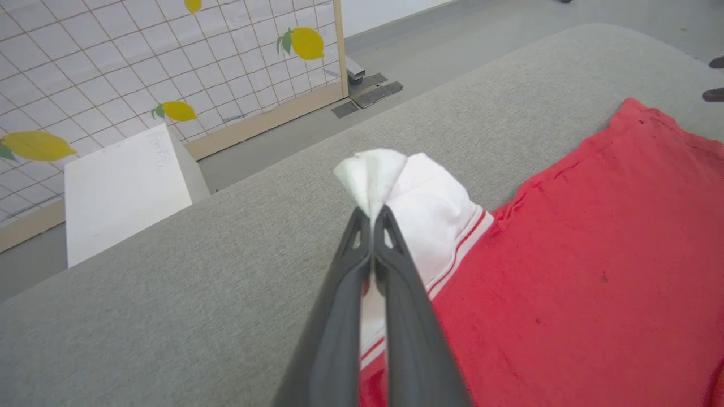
Which has the larger distance to the camera, the point at (x=579, y=286) or the lemon-patterned screen at (x=112, y=67)?
lemon-patterned screen at (x=112, y=67)

What depth would a depth sensor at the camera report for the white box at (x=125, y=191) (m)? Just the number.
0.506

How long would a straight line from the lemon-patterned screen at (x=112, y=67) to the white box at (x=125, y=191) be (m)? Just the number.
0.231

Which lies at a shorter distance from the camera: the point at (x=225, y=202) or the point at (x=190, y=271)?
point at (x=190, y=271)

Let me check the distance from the point at (x=579, y=286) to the point at (x=190, y=271). [m] Just the number.
0.278

Is the point at (x=472, y=291) more remote from the camera than the point at (x=603, y=217)? Return a boolean.
false

If you measured from the camera, how much farther would the point at (x=464, y=141) be than the point at (x=185, y=369) (m)? Just the number.
0.104

Measure the straight-line distance from the point at (x=464, y=141) to the point at (x=185, y=369). [m] Just the number.
0.284

